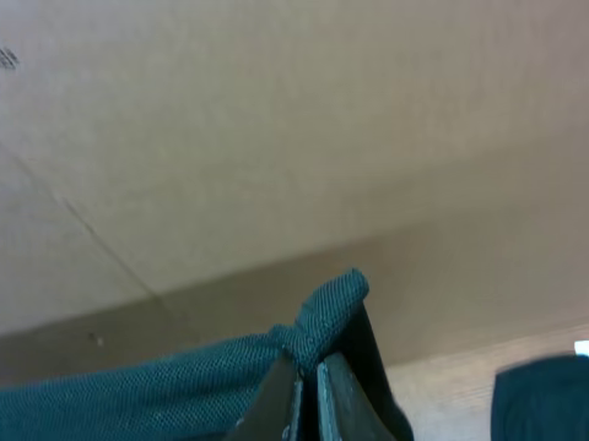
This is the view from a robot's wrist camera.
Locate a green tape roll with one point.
This photo doesn't show any green tape roll.
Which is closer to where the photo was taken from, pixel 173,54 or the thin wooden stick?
The camera can't see the thin wooden stick from here.
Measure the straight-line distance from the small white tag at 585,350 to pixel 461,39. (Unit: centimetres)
The distance is about 46.8 centimetres.
